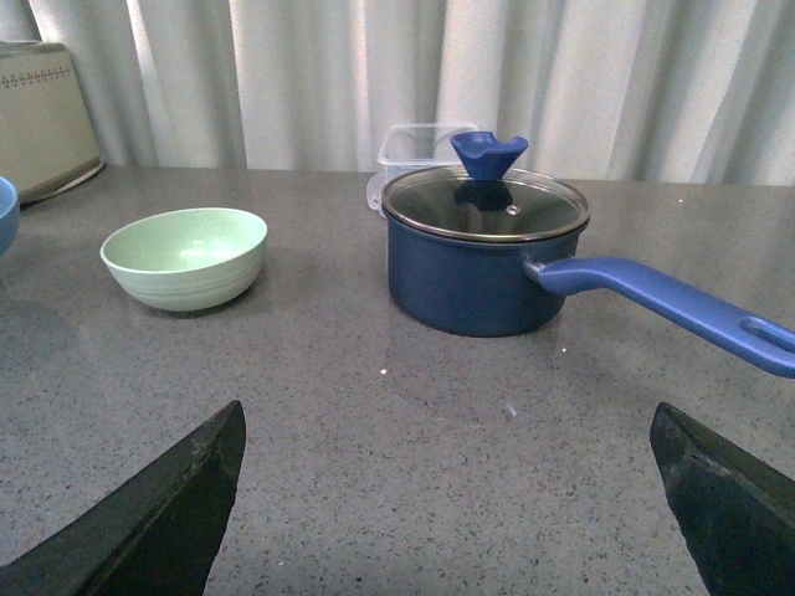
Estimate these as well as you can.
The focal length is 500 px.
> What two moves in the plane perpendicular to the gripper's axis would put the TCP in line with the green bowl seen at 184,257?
Go 21.4 centimeters left and 12.9 centimeters down.
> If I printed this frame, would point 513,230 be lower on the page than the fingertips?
No.
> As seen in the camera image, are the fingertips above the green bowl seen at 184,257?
No.
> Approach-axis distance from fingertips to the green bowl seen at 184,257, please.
I'd say 35.5 centimeters.
